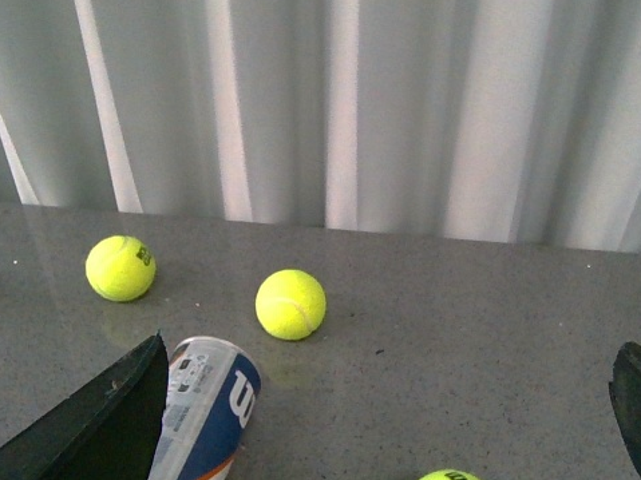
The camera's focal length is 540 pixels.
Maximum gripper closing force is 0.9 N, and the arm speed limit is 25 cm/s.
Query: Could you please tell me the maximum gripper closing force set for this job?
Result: 0.9 N
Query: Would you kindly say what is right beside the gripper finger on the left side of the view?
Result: A silver and blue can is next to the left gripper finger.
Query: Quick one: in the hand's frame, is the can at pixel (206, 436) up or down from the tool line, and how far in cm? Roughly is fine.
Result: Down: 22 centimetres
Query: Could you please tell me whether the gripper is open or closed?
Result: The gripper is open.
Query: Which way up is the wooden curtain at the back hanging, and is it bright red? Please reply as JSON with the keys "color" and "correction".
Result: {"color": "light grey or white", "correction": "The curtain is not bright red or wooden; it is a pale fabric-like curtain hanging in vertical folds."}
